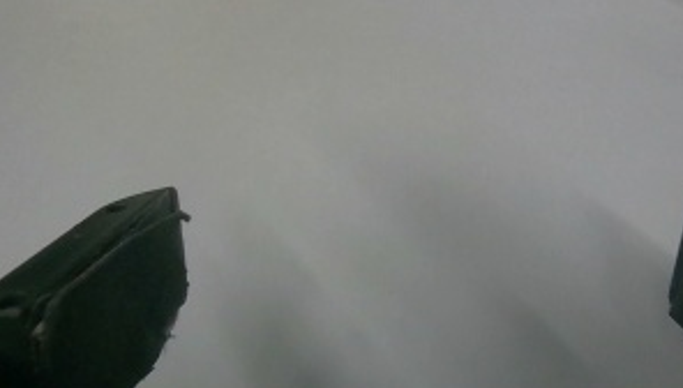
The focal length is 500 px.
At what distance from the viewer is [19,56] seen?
20.8cm

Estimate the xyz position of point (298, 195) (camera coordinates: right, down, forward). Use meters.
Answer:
(-0.012, 0.000, 0.152)

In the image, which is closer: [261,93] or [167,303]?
[167,303]

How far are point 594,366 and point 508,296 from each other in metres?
0.02

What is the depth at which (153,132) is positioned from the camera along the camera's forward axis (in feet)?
0.57

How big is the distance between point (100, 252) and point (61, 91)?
150mm

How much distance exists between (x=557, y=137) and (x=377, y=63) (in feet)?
0.22

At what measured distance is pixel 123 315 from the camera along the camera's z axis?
0.07m

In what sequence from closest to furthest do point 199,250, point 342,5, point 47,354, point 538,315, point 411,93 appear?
point 47,354 → point 538,315 → point 199,250 → point 411,93 → point 342,5

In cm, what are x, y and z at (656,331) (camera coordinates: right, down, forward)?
(7.5, 3.3, 11.5)

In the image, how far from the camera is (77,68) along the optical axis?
19.9 centimetres

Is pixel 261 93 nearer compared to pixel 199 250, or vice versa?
pixel 199 250

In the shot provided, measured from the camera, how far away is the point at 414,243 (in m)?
0.14

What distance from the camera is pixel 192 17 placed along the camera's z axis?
20.8 cm

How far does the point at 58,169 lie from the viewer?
0.559ft

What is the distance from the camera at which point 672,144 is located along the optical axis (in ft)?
0.47

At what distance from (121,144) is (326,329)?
0.322ft

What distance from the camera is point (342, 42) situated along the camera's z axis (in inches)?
7.36

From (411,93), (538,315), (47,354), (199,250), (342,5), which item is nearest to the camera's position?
(47,354)

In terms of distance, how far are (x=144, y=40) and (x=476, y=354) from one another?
0.17m

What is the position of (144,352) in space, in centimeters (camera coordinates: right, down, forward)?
(-2.9, 2.3, 7.7)

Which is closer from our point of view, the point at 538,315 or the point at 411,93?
the point at 538,315

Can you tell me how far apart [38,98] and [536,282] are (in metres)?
0.18
